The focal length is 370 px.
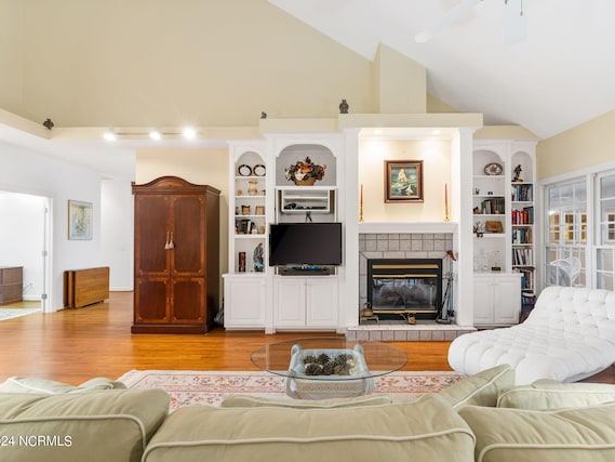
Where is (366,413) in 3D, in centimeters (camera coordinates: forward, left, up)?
(83, -14, -42)

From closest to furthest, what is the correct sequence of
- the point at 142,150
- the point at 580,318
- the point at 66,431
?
the point at 66,431, the point at 580,318, the point at 142,150

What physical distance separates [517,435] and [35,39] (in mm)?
7278

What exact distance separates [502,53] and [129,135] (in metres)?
4.81

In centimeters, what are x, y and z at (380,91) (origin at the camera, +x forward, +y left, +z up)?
(488, -99, 187)

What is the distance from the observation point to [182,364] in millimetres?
3780

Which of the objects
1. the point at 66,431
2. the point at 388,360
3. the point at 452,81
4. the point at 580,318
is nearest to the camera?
the point at 66,431

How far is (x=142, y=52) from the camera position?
5.49 meters

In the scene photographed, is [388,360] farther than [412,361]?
No

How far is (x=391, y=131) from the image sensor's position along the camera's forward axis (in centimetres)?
466

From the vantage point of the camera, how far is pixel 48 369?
143 inches

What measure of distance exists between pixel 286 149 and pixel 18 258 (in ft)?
19.8

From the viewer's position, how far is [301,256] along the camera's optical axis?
4.77 meters

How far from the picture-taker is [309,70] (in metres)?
5.45

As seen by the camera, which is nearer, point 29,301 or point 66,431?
point 66,431

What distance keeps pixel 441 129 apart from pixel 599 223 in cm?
212

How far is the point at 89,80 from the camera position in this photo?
5529 millimetres

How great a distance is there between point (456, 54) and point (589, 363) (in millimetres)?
3467

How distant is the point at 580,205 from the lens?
14.5 ft

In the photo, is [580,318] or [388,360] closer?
[388,360]

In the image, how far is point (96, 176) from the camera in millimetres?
7478

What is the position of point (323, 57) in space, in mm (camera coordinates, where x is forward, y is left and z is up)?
(5439, -248, 2572)

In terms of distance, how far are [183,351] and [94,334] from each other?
153 cm
